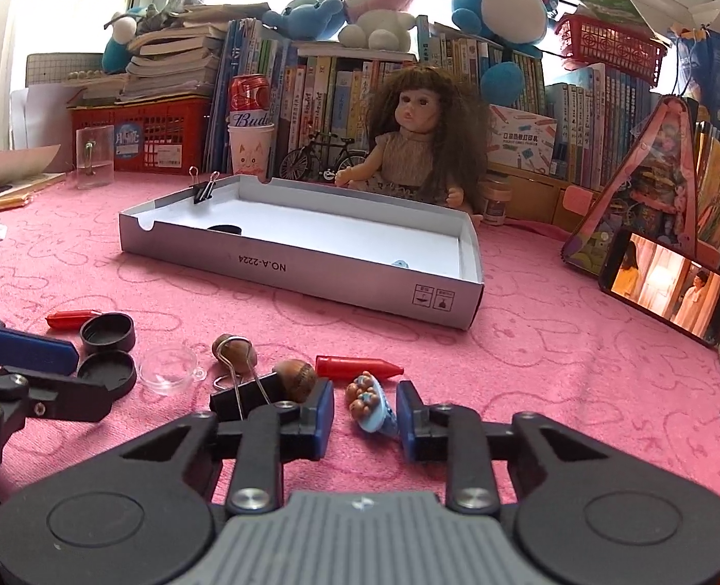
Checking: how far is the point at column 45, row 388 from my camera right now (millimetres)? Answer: Roughly 110 millimetres.
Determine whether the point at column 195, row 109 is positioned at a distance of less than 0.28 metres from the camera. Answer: No.
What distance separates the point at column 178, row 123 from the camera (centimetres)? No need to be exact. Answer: Roughly 61 centimetres.
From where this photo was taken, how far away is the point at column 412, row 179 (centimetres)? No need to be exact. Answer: Roughly 53 centimetres.
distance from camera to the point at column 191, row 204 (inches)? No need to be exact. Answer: Roughly 15 inches.
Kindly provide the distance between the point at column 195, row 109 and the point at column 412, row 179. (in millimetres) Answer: Roughly 411 millimetres.
